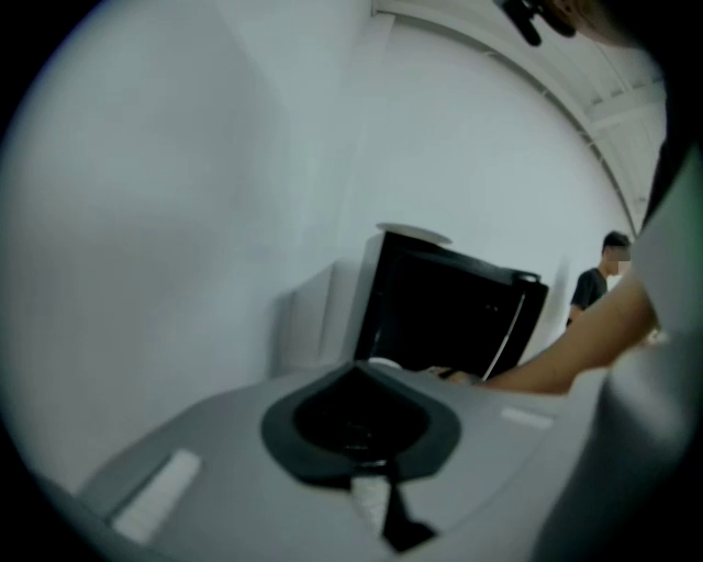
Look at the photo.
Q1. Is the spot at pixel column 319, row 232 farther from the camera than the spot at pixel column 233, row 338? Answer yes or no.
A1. yes

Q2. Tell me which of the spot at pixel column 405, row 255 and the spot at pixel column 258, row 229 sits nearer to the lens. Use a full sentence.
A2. Of the spot at pixel column 258, row 229 and the spot at pixel column 405, row 255, the one nearer the lens is the spot at pixel column 405, row 255.

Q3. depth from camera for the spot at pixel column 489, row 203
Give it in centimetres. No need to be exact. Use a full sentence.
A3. The spot at pixel column 489, row 203 appears at a camera distance of 61 centimetres.

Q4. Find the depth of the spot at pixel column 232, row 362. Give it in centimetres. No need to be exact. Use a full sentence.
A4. Seen from the camera, the spot at pixel column 232, row 362 lies at a depth of 33 centimetres.

